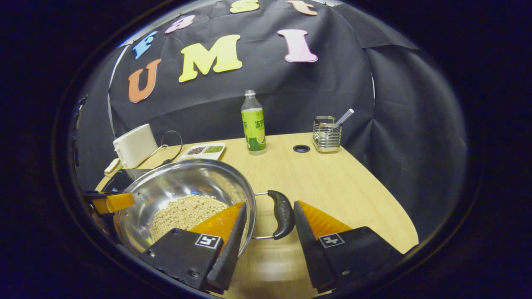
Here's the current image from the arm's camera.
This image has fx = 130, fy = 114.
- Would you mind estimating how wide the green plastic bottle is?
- Around 6.0cm
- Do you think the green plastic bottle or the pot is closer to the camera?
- The pot
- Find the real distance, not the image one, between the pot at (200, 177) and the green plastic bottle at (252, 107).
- Around 24.1cm
